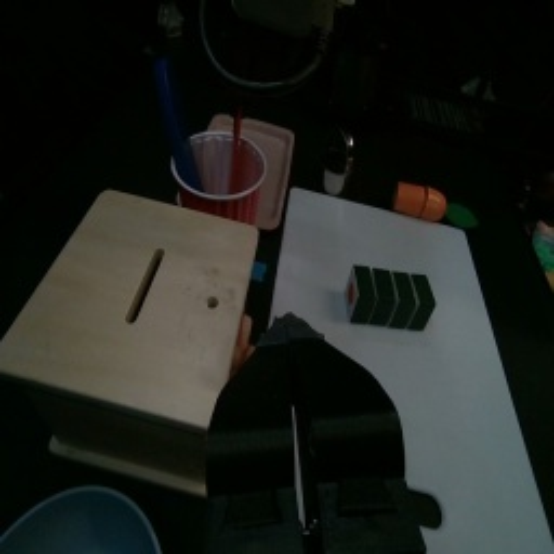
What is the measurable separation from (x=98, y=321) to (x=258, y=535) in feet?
0.683

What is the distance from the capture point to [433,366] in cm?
38.8

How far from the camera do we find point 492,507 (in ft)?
1.020

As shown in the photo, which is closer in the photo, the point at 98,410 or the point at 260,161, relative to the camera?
the point at 98,410

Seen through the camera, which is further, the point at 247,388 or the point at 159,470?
the point at 159,470

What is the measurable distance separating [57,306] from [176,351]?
0.091m

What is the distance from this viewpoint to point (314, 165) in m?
0.595

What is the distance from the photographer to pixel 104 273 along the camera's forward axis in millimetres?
255

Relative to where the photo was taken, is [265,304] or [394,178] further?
[394,178]

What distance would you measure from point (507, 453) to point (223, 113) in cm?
59.0

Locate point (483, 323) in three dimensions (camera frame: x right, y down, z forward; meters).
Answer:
(0.274, 0.040, 0.440)

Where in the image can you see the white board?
(464,423)

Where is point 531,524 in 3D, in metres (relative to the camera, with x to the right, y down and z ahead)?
(0.235, 0.168, 0.307)

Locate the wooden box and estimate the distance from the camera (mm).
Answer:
(122, 306), 242 mm

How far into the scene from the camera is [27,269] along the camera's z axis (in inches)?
15.63

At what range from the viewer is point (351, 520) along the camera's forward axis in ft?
0.224

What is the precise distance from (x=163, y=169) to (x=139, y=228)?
0.889 feet

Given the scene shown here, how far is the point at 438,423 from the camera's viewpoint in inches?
13.78

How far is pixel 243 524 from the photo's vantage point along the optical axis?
0.220ft
